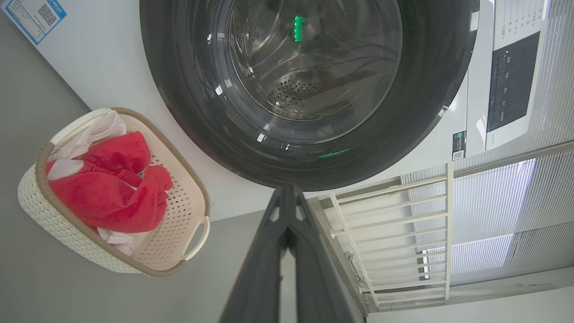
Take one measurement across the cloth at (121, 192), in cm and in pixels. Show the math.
Actual size: about 18.1 cm
Endpoints: (87, 150), (151, 229)
Size in pixels = sqrt((151 - 87)^2 + (229 - 150)^2) = 102 px
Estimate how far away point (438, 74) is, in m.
0.328
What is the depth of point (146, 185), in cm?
36.7
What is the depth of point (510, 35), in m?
0.321
